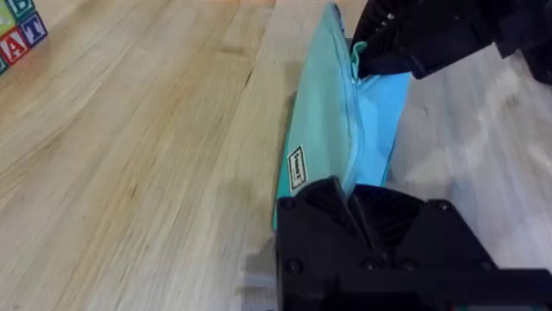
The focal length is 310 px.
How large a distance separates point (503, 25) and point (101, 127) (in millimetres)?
318

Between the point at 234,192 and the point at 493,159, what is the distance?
284 mm

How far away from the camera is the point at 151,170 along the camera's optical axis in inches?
10.68

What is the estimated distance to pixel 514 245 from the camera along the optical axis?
0.925 feet

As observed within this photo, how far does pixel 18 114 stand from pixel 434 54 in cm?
34.8

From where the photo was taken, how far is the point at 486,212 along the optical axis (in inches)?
11.74

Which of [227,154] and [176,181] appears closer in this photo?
[176,181]

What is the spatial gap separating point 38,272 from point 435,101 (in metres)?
0.421

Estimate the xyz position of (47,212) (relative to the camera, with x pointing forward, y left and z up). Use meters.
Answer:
(0.239, 0.172, -0.040)

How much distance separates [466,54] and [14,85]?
389mm

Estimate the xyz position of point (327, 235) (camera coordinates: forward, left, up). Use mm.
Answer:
(120, -20, -29)

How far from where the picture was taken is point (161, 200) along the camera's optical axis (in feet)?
0.842

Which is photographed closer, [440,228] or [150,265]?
[440,228]

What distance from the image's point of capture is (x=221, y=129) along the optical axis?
1.007ft

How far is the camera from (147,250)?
0.766ft

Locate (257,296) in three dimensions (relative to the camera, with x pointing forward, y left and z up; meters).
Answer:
(0.226, 0.012, -0.099)

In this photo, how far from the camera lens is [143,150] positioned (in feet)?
0.923

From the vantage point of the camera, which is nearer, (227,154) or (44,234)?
(44,234)

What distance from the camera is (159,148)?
0.934ft

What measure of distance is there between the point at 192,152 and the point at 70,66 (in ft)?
0.551

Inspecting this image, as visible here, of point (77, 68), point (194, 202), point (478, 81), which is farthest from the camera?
point (478, 81)

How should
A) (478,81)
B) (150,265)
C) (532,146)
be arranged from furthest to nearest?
(478,81) > (532,146) > (150,265)

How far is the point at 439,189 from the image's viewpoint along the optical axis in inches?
12.03
